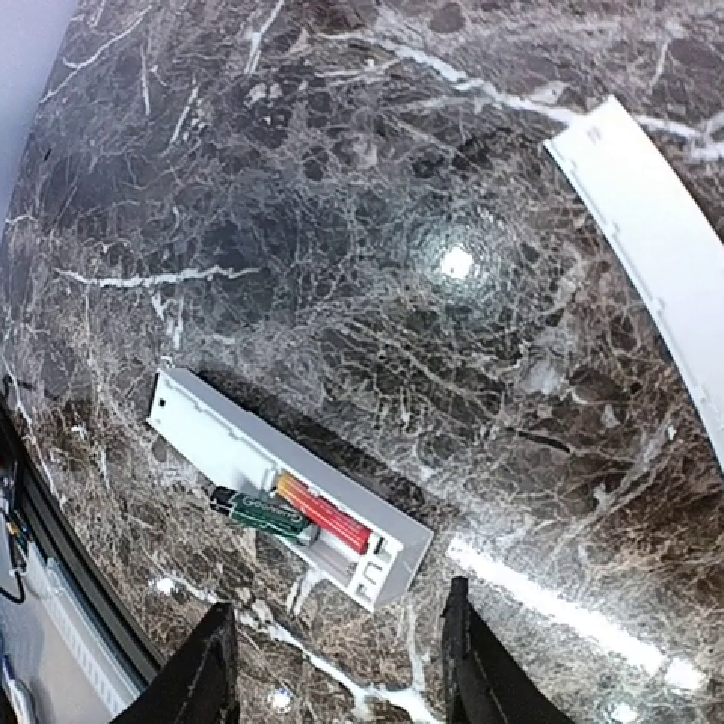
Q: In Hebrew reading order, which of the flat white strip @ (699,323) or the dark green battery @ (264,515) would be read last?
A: the dark green battery
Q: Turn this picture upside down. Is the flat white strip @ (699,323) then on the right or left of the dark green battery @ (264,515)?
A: left
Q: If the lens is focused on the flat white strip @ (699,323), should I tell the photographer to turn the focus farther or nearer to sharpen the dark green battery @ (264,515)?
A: farther
